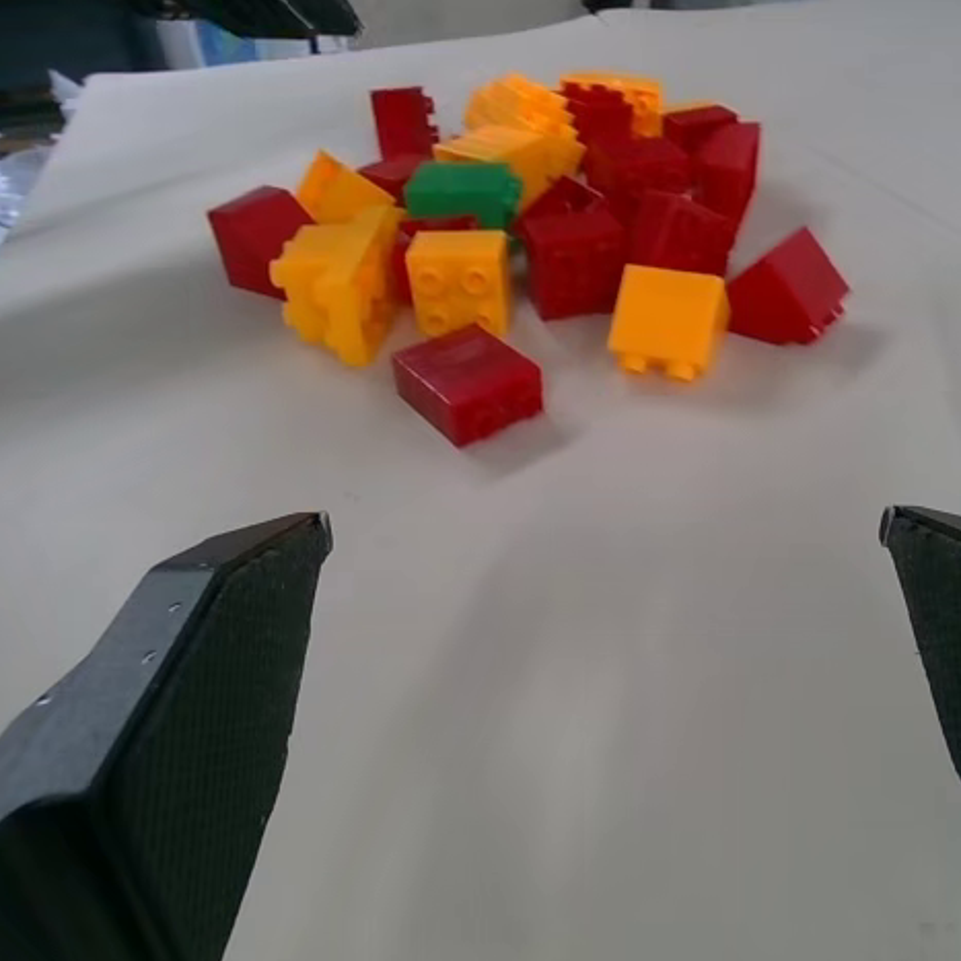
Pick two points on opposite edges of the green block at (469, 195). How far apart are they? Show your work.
Physical size ~ 4.3 cm
Edge pixels: (404, 195), (519, 195)
Apparent size = 519 - 404 = 115 px
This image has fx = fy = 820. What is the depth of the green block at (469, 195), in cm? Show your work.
Distance from the camera = focal length * physical size / apparent size = 820 * 4.3 / 115 = 30.7 cm
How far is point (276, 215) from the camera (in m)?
0.297
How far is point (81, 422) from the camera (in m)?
0.252
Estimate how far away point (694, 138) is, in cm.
36.6
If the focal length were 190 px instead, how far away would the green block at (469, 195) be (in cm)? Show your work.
Distance from the camera = focal length * physical size / apparent size = 190 * 4.3 / 115 = 7.1 cm
